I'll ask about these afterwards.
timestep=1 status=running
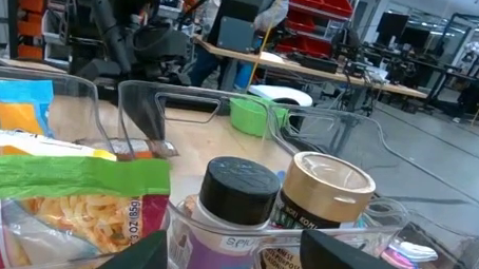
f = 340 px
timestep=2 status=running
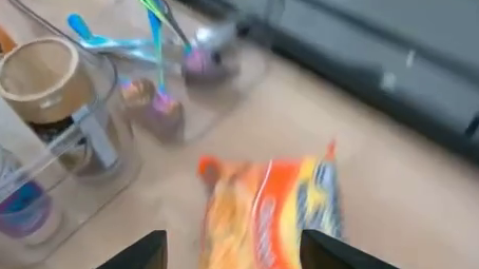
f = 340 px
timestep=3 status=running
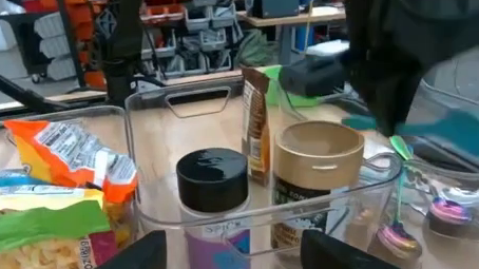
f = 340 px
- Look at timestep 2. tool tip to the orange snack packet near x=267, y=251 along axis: 9.6 cm
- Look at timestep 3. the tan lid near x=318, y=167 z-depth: 21.2 cm
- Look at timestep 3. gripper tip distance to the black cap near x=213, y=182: 8.9 cm
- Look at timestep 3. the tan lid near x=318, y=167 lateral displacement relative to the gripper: right: 6.2 cm
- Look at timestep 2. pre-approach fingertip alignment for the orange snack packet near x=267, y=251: right: 3.3 cm and down: 6.3 cm
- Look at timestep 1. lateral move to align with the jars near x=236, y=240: right: 1.0 cm
